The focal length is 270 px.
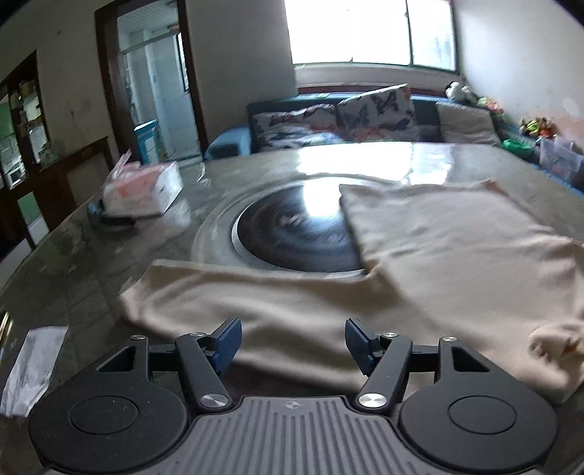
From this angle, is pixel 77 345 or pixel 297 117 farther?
pixel 297 117

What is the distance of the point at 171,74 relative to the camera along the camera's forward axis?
10.185 ft

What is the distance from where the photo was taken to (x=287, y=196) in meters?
0.391

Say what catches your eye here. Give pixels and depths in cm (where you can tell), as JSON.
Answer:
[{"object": "crumpled white wrapper", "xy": [31, 369]}, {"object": "cream sweater", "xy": [419, 263], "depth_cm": 23.0}, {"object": "tissue box", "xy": [144, 190], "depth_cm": 37.5}, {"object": "dark circular inset", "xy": [292, 234], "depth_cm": 30.9}, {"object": "round table", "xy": [91, 255], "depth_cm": 32.2}]

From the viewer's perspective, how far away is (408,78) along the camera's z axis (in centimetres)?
221.7

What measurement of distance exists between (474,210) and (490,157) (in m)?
0.374

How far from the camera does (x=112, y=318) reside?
21.7 centimetres

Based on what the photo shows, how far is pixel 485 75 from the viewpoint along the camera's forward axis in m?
1.805

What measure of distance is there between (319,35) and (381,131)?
1.408 meters

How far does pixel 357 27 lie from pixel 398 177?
2.774 metres

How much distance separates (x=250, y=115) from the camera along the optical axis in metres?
1.811

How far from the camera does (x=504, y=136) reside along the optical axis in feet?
5.577

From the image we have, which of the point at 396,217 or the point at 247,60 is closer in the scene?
the point at 396,217

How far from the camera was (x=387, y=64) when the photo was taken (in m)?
2.198

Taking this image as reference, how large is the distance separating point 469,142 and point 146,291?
7.566 feet

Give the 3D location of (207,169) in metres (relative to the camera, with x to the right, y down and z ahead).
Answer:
(-0.190, -0.193, 0.554)

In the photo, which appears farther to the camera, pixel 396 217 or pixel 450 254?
pixel 396 217

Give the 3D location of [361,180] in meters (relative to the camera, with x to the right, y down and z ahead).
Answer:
(0.108, -0.124, 0.414)
